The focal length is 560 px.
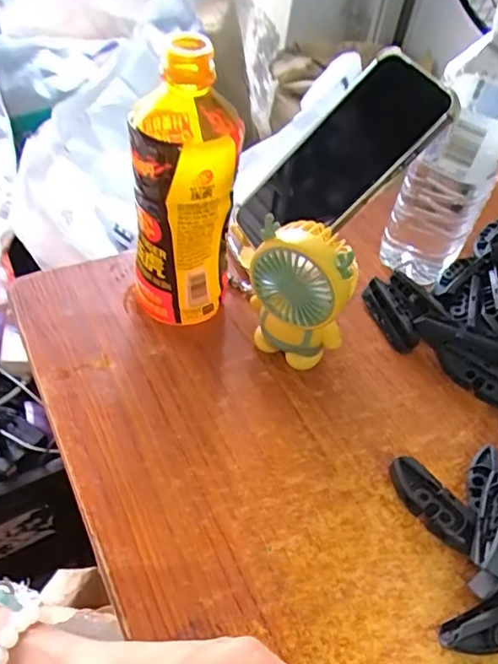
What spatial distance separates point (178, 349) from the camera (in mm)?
419

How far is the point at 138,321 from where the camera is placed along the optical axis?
0.437m

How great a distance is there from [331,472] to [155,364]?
0.482 feet

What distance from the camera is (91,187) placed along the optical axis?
79.4cm

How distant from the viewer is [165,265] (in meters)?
0.395

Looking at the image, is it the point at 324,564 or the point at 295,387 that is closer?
the point at 324,564

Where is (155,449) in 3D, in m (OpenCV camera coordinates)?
(-0.061, 0.077, 0.359)

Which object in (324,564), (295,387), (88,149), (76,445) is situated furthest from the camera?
(88,149)

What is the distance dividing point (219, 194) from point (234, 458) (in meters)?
0.169

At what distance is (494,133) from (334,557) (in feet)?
0.999

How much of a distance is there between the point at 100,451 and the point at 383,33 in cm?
140.0

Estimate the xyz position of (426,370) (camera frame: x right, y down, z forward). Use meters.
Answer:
(0.136, 0.030, 0.432)

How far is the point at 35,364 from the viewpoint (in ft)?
1.308

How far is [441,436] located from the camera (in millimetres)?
390

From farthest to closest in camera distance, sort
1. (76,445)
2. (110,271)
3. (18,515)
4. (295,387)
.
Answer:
(18,515) > (110,271) > (295,387) > (76,445)

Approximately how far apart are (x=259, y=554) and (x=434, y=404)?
0.176m

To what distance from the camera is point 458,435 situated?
39.4 cm

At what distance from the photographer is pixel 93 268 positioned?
1.542 feet

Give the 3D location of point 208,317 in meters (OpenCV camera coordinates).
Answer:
(-0.032, -0.011, 0.438)

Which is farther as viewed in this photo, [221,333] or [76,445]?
[221,333]

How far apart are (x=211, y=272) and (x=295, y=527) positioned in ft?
0.615

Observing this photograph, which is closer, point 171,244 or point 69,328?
point 171,244

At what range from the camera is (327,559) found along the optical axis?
322 millimetres
